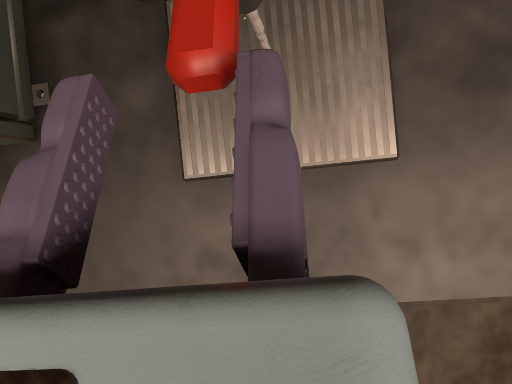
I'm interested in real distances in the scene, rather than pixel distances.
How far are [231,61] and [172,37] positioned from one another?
0.02m

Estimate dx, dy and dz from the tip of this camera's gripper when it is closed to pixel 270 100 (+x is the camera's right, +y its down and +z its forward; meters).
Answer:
(0.008, 0.011, -0.018)

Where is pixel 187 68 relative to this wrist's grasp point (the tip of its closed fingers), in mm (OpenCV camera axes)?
(-15, -3, 2)

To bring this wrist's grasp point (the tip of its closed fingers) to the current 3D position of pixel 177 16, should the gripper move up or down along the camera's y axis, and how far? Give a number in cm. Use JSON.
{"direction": "up", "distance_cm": 2.0}

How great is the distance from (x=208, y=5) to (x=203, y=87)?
2.4 cm

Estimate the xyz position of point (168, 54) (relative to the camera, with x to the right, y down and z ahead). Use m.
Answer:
(-0.025, -0.040, 0.122)

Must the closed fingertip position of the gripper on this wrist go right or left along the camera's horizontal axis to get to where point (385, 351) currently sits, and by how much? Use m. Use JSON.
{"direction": "right", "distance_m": 0.020}

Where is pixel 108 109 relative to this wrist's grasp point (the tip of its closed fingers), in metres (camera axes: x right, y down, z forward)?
(-0.037, 0.008, 0.004)

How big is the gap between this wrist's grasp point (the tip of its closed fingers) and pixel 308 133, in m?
0.31

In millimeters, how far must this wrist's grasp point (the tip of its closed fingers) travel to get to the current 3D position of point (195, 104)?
331

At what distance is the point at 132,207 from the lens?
47.2 cm

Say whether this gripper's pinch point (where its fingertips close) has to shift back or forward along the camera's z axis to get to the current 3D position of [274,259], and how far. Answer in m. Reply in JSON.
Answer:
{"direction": "back", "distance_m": 0.040}

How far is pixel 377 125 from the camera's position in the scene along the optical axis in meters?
0.41

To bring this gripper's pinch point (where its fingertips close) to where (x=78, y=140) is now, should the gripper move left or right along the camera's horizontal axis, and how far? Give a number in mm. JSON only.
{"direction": "left", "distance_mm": 39}

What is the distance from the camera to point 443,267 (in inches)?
16.79

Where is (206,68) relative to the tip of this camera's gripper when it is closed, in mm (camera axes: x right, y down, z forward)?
(-9, -3, 2)

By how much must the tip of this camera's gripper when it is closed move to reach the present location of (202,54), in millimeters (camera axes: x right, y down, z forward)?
(-10, -6, 1)

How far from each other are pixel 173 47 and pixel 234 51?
17mm

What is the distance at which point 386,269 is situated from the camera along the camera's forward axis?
1.426 feet

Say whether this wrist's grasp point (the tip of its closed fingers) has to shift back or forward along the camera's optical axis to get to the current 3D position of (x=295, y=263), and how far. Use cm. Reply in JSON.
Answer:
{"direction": "back", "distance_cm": 4.1}
